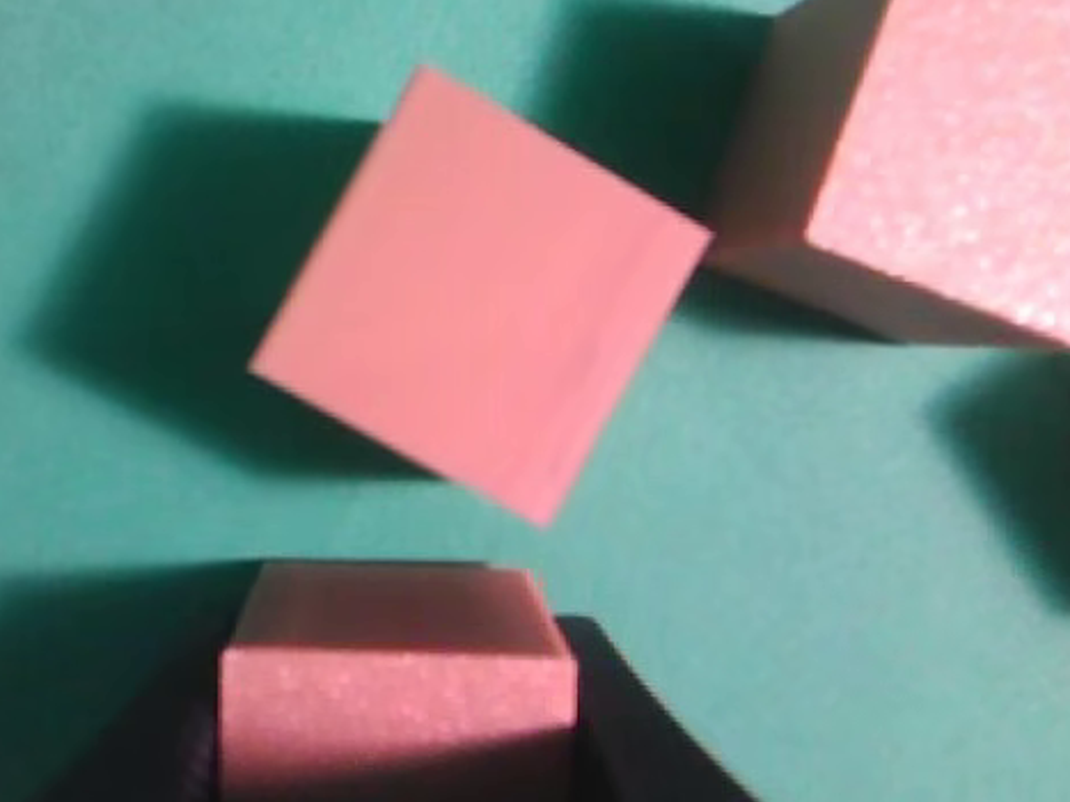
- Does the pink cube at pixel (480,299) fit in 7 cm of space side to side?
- yes
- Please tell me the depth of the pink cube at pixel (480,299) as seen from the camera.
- The pink cube at pixel (480,299) sits about 9.9 cm away.
